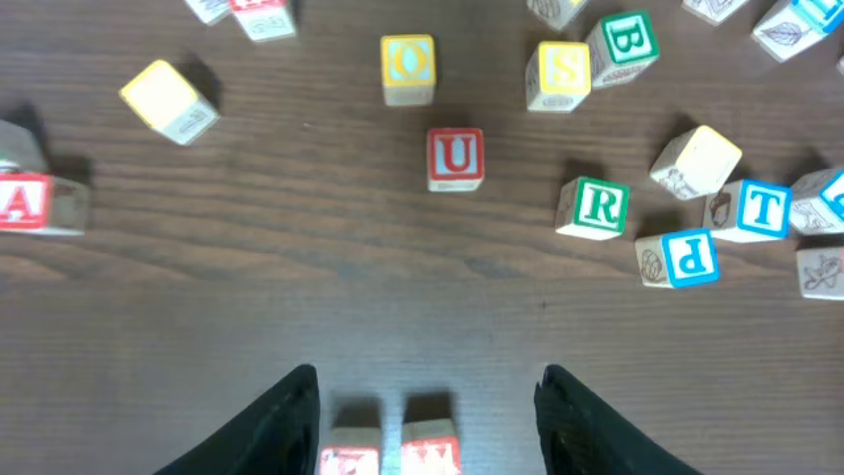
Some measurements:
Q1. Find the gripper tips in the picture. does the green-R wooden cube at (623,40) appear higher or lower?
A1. The green-R wooden cube at (623,40) is higher in the picture.

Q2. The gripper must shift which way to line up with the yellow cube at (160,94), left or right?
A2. From what I can see, left.

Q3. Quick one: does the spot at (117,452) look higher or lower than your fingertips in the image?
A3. In the image, the spot at (117,452) appears lower than the fingertips.

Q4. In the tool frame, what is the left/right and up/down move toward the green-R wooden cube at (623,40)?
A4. Shift 4.5 inches right and 2.6 inches up.

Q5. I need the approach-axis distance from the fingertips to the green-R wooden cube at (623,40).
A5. Close to 7.9 inches.

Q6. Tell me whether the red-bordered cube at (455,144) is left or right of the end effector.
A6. Right, judging by the image.

